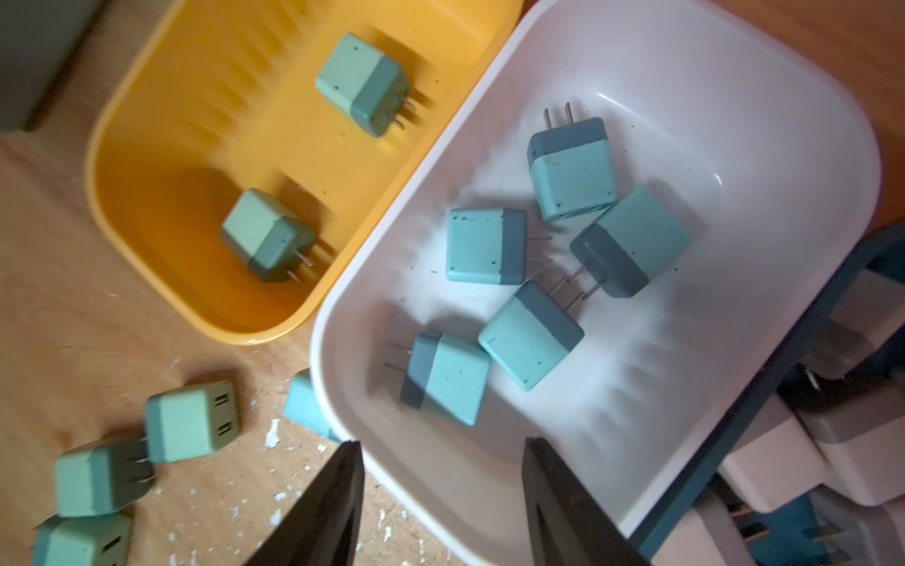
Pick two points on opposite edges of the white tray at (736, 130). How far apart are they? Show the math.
True span ~ 24.6 cm
Edge pixels: (406, 506), (762, 34)
Apparent span = sqrt((762 - 406)**2 + (506 - 34)**2) = 591 px
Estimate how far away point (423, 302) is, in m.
0.212
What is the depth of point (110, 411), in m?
0.243
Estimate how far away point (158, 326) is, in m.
0.242
